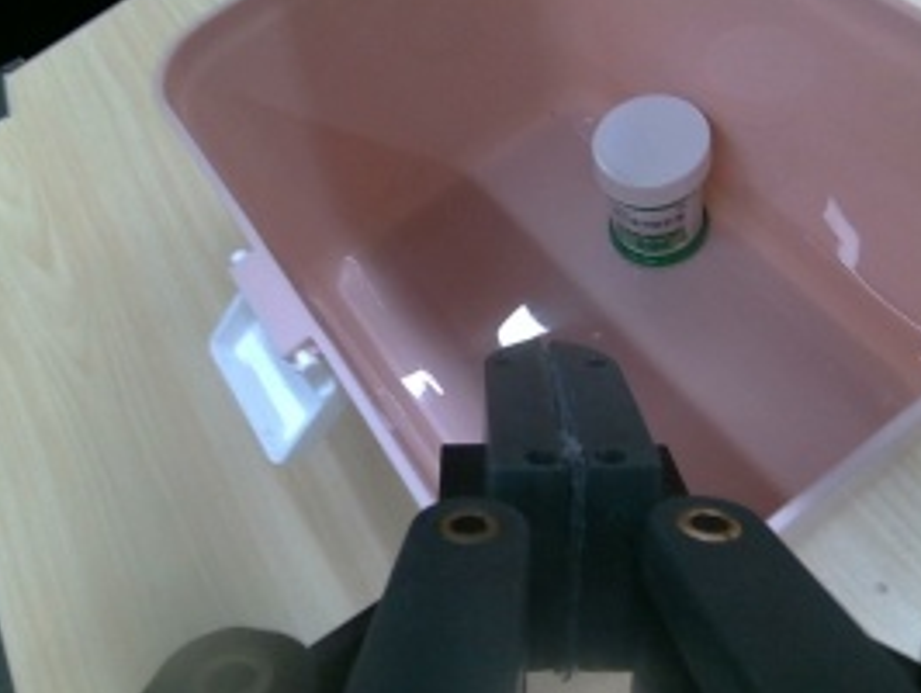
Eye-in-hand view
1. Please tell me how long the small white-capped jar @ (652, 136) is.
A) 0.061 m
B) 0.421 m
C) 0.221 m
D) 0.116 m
A
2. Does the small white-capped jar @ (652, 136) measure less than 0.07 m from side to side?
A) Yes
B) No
A
